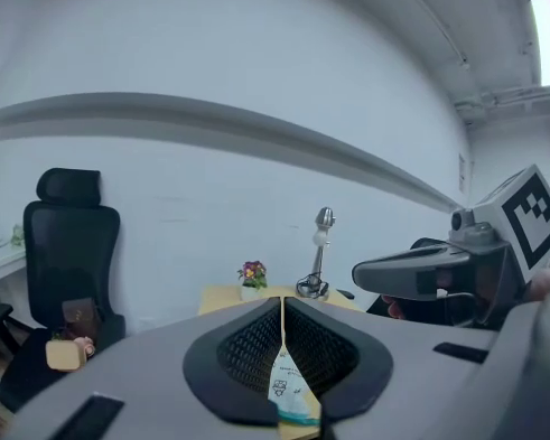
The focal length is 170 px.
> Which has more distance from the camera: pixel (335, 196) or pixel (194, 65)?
Pixel (335, 196) is the farther one.
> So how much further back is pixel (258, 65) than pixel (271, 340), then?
Roughly 55 cm.
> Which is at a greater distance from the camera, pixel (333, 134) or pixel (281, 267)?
Pixel (281, 267), I'd say.
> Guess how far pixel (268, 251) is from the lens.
I'd estimate 93 cm.
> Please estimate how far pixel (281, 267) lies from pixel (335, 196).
About 56 cm.
